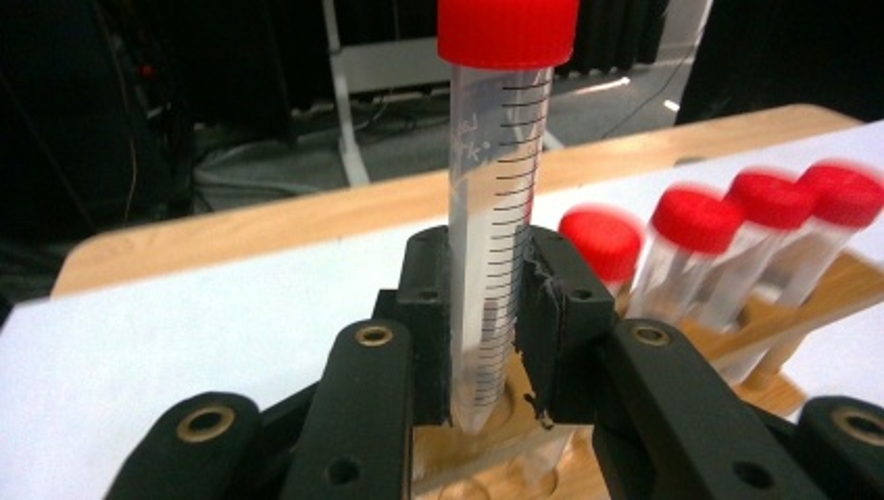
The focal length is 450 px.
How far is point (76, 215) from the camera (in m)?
1.121
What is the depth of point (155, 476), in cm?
4.9
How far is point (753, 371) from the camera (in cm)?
20.6
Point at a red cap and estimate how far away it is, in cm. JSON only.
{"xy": [499, 34], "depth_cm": 6.0}
